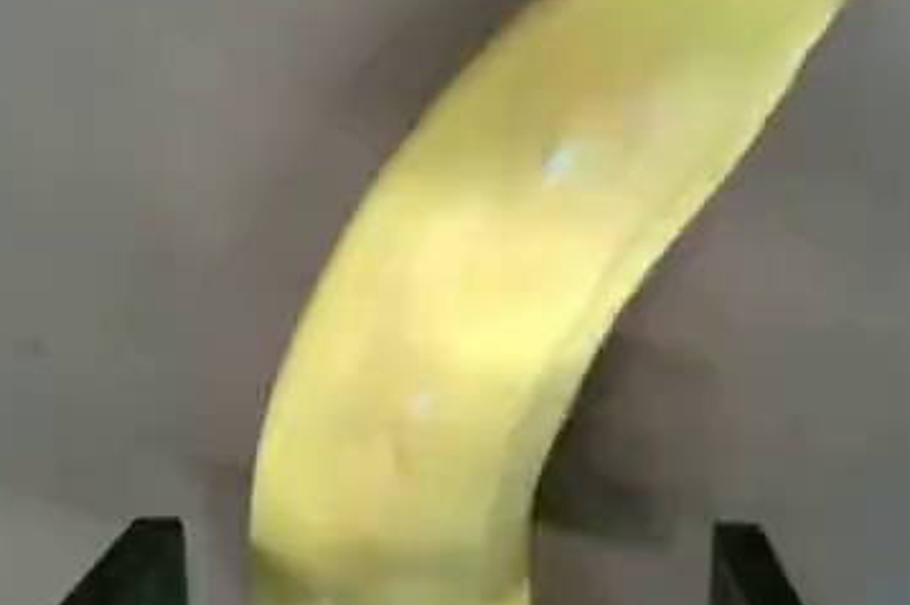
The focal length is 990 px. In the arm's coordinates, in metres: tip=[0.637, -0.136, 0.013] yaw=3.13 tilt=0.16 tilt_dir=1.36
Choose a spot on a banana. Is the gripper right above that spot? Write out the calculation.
Banana: at (504, 367)
Spot straight below the gripper: (453, 544)
Offset right in the image ~ 0.010 m
Offset up in the image ~ 0.039 m
Image right, in the arm's axes = (cos(yaw), sin(yaw)) = (cos(3.13), sin(3.13)) = (-1.000, 0.012)
Image up, in the arm's axes = (-sin(yaw), cos(yaw)) = (-0.012, -1.000)
Move = offset right * image right + offset up * image up = 0.010 * (-1.000, 0.012) + 0.039 * (-0.012, -1.000) = (-0.010, -0.039) m
Target = tip + move = (0.637, -0.136) + (-0.010, -0.039) = (0.627, -0.175) m
Length of the move = sqrt((-0.010)**2 + (-0.039)**2) = 0.040 m
Lined up (within 0.02 m)? 0.040 >= 0.02, so no
